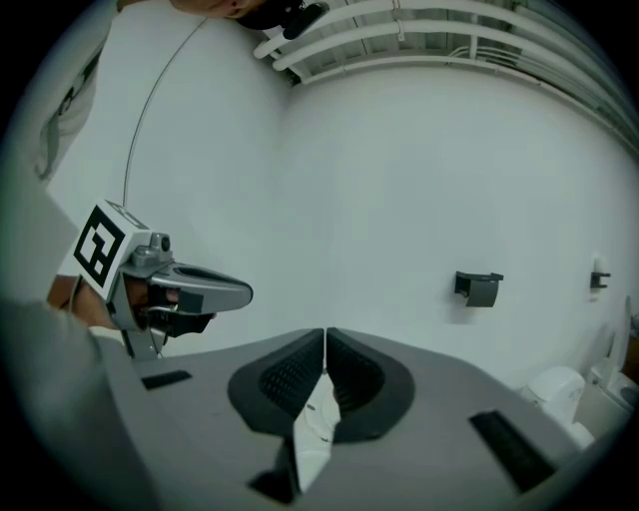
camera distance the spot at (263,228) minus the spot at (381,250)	20.9 cm
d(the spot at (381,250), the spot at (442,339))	51.8 cm
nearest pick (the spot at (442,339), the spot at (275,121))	the spot at (442,339)
